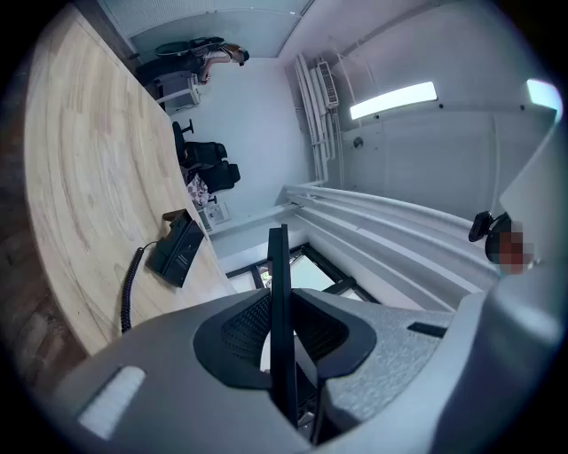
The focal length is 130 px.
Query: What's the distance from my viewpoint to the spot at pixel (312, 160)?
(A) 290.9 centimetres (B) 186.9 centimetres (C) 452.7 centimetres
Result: A
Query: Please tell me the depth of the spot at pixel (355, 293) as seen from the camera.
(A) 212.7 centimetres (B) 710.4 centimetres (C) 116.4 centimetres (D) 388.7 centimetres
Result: C
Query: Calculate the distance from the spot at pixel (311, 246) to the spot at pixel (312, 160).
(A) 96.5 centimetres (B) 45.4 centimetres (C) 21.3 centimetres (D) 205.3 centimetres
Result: D
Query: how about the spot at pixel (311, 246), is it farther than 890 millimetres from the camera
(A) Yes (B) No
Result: A
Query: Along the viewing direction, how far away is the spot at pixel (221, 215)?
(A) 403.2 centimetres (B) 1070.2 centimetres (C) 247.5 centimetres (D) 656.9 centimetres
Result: C
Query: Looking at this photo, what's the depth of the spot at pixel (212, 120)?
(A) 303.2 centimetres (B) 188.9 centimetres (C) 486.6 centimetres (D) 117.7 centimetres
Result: B
